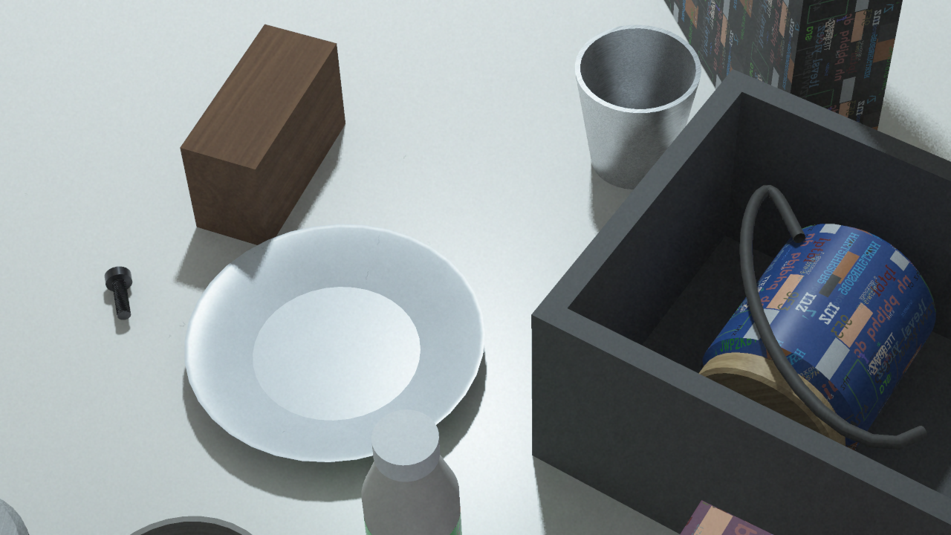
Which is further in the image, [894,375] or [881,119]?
[881,119]

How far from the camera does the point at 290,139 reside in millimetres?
1096

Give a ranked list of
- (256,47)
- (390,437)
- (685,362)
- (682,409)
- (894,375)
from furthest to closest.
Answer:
(256,47) → (685,362) → (894,375) → (682,409) → (390,437)

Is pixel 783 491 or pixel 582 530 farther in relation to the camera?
pixel 582 530

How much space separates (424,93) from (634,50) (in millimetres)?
143

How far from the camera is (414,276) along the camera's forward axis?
1.079 meters

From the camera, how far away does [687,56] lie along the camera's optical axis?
110.3 cm

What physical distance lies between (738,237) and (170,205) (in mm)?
335

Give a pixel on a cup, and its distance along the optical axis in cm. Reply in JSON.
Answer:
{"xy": [634, 83], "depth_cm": 113.9}

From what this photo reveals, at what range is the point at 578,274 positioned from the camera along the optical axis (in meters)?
0.936

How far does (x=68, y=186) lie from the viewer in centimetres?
114.7

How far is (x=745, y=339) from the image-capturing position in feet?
3.119

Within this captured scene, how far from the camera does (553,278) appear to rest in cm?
109.1

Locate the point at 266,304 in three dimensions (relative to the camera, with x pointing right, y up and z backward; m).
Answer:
(-0.118, -0.021, -1.075)

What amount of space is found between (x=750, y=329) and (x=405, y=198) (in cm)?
26.3

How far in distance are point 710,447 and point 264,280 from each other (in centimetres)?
29.8

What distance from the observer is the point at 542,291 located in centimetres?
108.5

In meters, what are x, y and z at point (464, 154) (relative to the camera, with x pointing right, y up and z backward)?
(-0.007, 0.068, -1.155)
